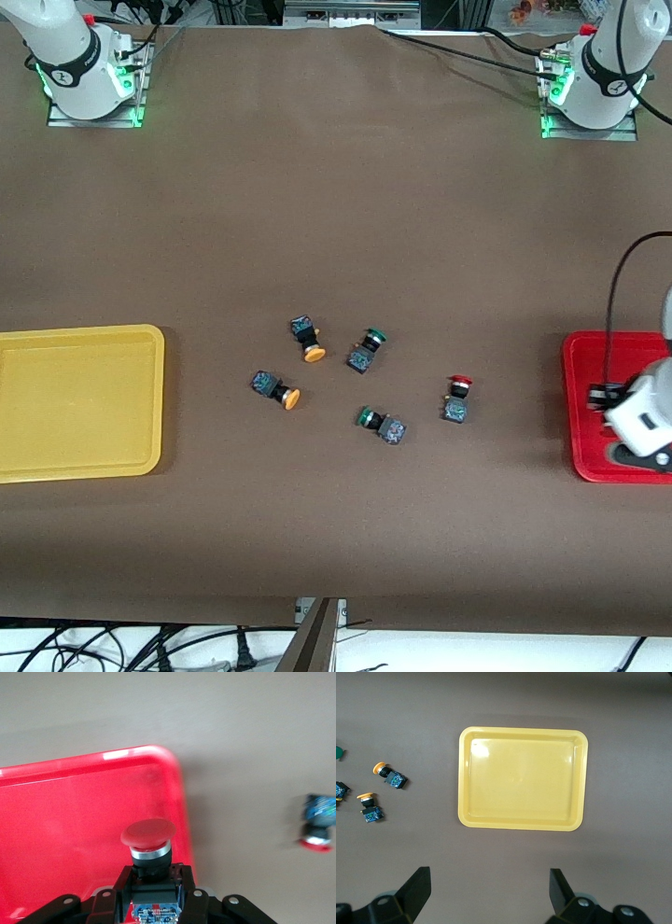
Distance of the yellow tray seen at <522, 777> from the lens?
~56.3 cm.
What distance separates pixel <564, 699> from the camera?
~54.2 cm.
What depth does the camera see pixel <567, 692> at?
~54.0 cm.
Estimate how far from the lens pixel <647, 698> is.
~53.7 cm.
